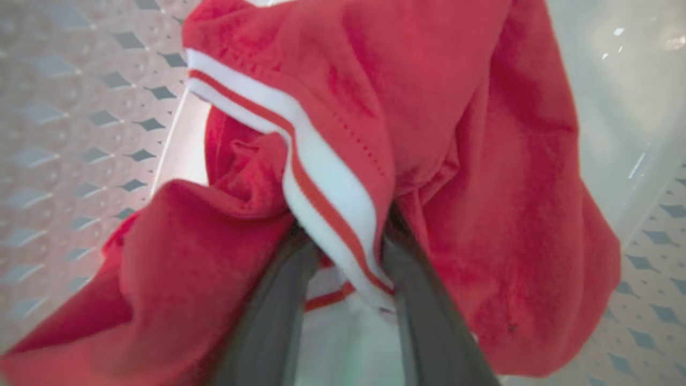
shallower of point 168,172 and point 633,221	point 168,172
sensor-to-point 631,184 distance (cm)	17.0
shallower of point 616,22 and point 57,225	point 57,225
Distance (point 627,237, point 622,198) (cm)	2.7
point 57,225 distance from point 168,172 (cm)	5.3
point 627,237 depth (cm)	17.1
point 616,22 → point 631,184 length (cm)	10.7
